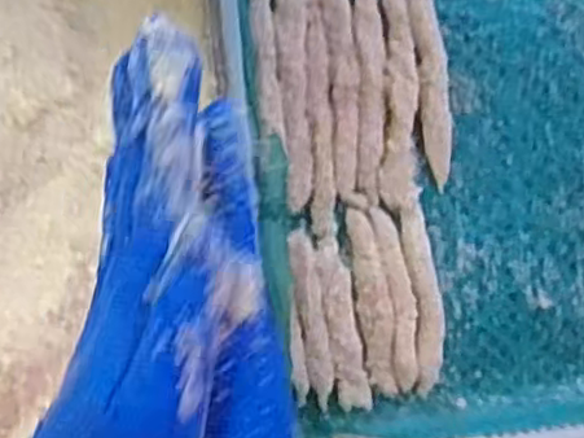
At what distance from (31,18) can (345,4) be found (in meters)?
0.196

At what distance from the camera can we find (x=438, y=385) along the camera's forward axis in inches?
21.91

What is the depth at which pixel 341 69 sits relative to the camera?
52.4cm

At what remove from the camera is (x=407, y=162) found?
0.539 metres

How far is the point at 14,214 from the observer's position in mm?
510

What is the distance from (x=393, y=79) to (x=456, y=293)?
0.149 metres

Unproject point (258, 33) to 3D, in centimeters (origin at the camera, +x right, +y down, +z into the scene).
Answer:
(-2.1, -11.7, 52.0)

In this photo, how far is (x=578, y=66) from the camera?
555 millimetres

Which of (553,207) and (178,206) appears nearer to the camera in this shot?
(178,206)

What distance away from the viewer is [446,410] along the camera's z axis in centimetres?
55.8

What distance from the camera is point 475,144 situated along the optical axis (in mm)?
552

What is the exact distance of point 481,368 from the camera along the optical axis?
563 mm

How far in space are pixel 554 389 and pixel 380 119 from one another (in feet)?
0.731

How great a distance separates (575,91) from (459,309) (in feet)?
0.542

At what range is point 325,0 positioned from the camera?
52.5cm

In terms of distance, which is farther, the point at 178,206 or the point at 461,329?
the point at 461,329

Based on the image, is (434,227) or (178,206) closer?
(178,206)

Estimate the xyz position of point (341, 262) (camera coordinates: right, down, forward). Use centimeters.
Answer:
(3.2, 2.8, 53.6)

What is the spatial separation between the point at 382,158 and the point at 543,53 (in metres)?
0.130

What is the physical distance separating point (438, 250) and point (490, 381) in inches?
3.85

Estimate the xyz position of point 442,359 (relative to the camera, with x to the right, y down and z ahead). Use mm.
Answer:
(101, 94, 555)
